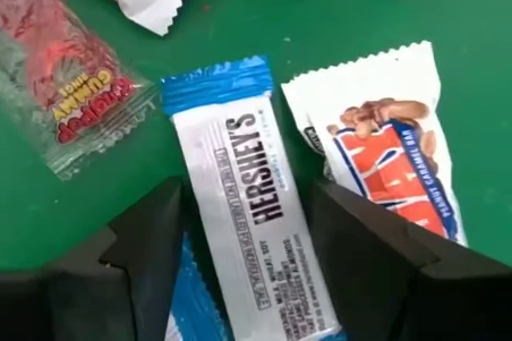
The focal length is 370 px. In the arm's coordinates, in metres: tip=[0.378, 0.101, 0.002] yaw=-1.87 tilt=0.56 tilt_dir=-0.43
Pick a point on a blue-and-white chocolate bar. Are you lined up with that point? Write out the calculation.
Blue-and-white chocolate bar: pixel (254, 215)
Spot straight below the gripper: (241, 198)
Gap right in the picture ≈ 0.002 m
Gap up in the picture ≈ -0.004 m
Picture right, in the arm's axes = (cos(yaw), sin(yaw)) = (cos(-1.87), sin(-1.87)) = (-0.295, -0.956)
Picture up, in the arm's axes = (-sin(yaw), cos(yaw)) = (0.956, -0.295)
Move = gap right · picture right + gap up · picture up = 0.002 · (-0.295, -0.956) + (-0.004) · (0.956, -0.295) = (-0.004, -0.001) m
Target = tip + move = (0.378, 0.101) + (-0.004, -0.001) = (0.374, 0.100) m
Length of the move = √((-0.004)² + (-0.001)²) = 0.004 m
Lined up (within 0.02 m)? 0.004 < 0.02, so yes
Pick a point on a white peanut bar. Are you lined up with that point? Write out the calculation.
White peanut bar: pixel (389, 154)
Spot straight below the gripper: (241, 198)
Gap right in the picture ≈ 0.037 m
Gap up in the picture ≈ 0.011 m
Picture right, in the arm's axes = (cos(yaw), sin(yaw)) = (cos(-1.87), sin(-1.87)) = (-0.295, -0.956)
Picture up, in the arm's axes = (-sin(yaw), cos(yaw)) = (0.956, -0.295)
Move = gap right · picture right + gap up · picture up = 0.037 · (-0.295, -0.956) + 0.011 · (0.956, -0.295) = (0.000, -0.039) m
Target = tip + move = (0.378, 0.101) + (0.000, -0.039) = (0.378, 0.062) m
Length of the move = √(0.000² + (-0.039)²) = 0.039 m
Lined up (within 0.02 m)? 0.039 ≥ 0.02, so no
